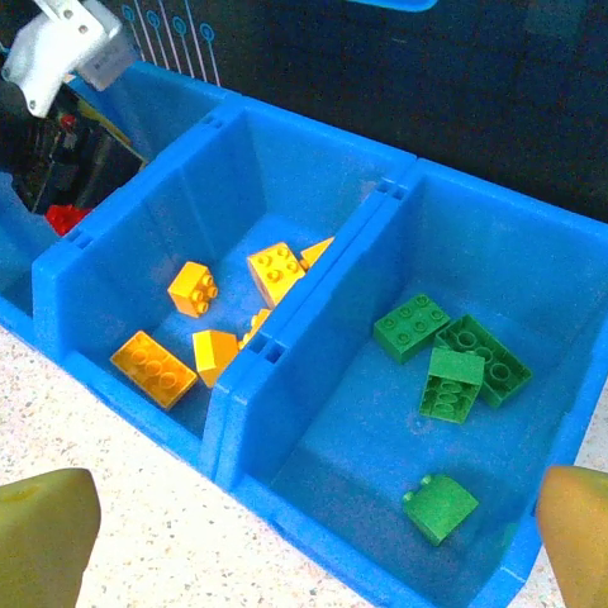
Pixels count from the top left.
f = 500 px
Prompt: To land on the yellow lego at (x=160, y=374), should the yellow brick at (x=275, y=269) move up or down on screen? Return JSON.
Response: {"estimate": "down"}

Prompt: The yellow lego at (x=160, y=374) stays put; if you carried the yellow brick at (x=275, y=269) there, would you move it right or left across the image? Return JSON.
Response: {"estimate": "left"}

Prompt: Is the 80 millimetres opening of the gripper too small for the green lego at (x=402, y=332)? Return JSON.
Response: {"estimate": false}

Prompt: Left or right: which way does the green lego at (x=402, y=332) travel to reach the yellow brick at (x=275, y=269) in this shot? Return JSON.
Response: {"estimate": "left"}

